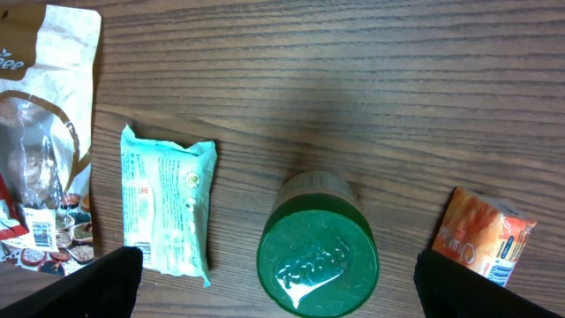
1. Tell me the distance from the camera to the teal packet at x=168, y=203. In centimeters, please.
Roughly 22.5 centimeters.
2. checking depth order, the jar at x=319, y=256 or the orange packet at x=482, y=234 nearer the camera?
The jar.
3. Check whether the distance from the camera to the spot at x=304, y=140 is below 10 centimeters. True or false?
False.
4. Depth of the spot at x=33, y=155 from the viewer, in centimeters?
Roughly 23.2 centimeters.
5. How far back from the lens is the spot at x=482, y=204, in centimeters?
Roughly 18.0 centimeters.
